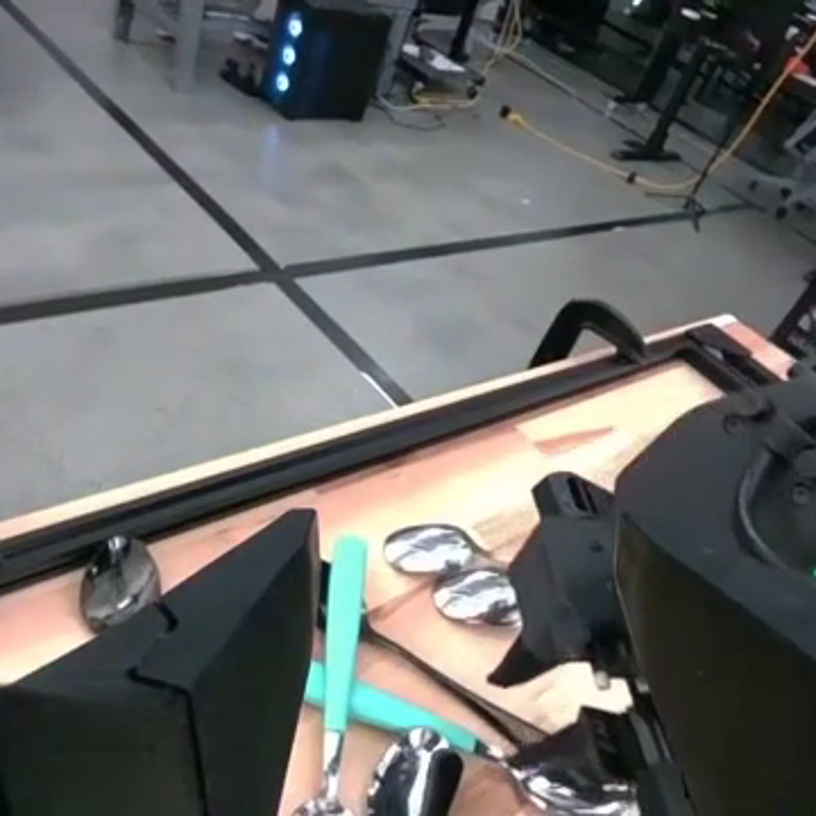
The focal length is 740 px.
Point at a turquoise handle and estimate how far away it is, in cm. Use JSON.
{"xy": [352, 551], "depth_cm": 41.4}
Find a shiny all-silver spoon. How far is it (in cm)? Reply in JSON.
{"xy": [119, 579], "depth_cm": 36.7}
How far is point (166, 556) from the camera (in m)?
0.411
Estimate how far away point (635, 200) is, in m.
3.869
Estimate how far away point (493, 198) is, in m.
3.286
